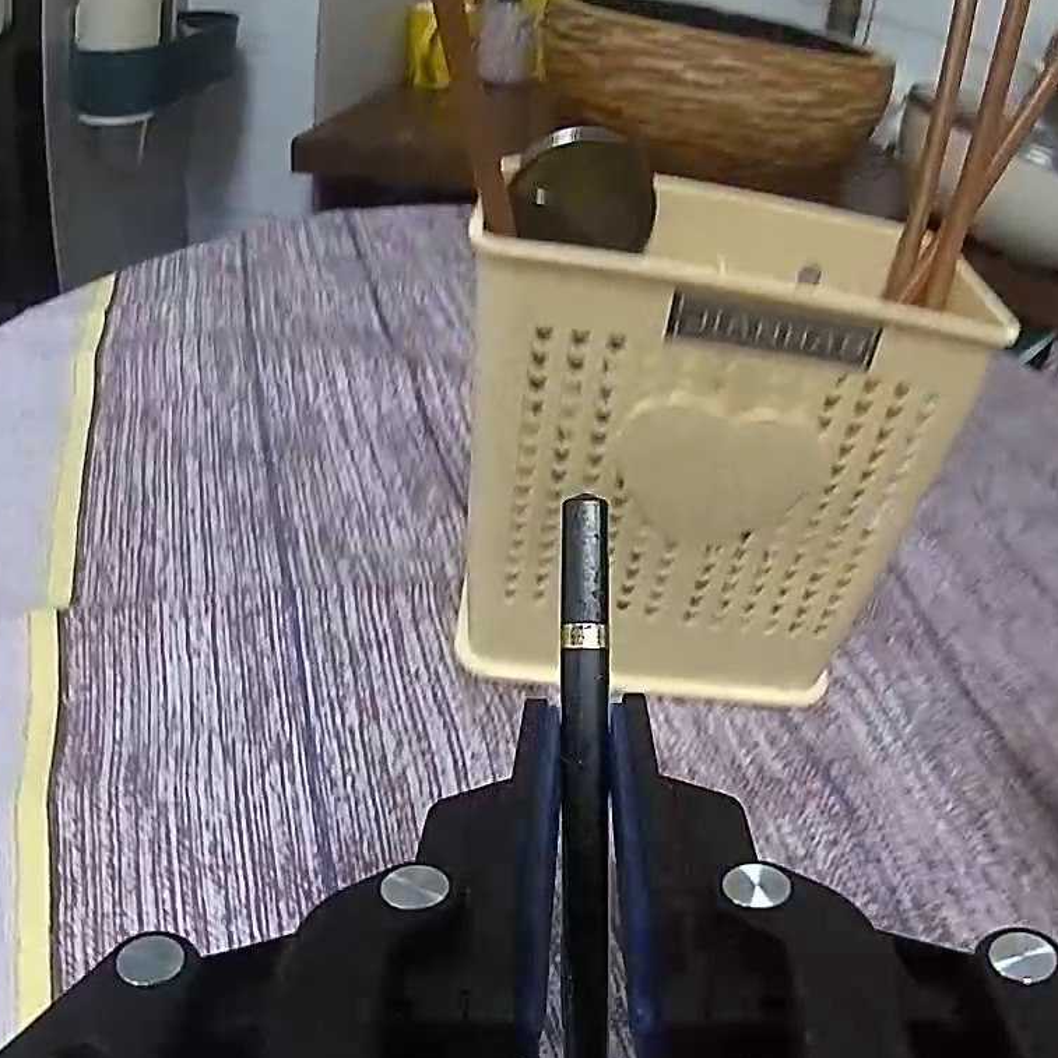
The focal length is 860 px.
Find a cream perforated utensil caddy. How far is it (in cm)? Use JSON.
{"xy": [765, 421], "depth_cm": 21.6}
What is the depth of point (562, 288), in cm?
19.5
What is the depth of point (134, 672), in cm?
25.9
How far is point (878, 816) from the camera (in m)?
0.259
